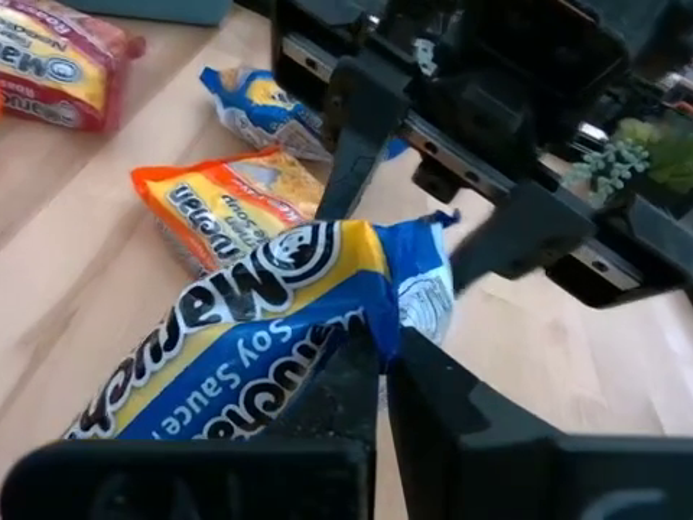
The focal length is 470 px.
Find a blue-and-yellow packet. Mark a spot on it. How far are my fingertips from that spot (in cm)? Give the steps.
Where the fingertips would meet: pixel (373, 343), depth ≈ 10.9 cm
Blue-and-yellow packet: pixel (260, 113), depth ≈ 29.0 cm
Ahead = object depth - fingertip depth = 29.0 - 10.9 = 18.1 cm
Right of the fingertips ≈ -5.3 cm
Down from the fingertips ≈ -11.2 cm
Distance = √(ahead² + right² + down²) = √(18.1² + (-5.3)² + (-11.2)²) = 21.9 cm
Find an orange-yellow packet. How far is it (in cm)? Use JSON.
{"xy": [228, 201], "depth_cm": 26.2}
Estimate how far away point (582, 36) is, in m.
0.13
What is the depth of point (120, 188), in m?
0.28
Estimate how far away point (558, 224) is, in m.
0.15
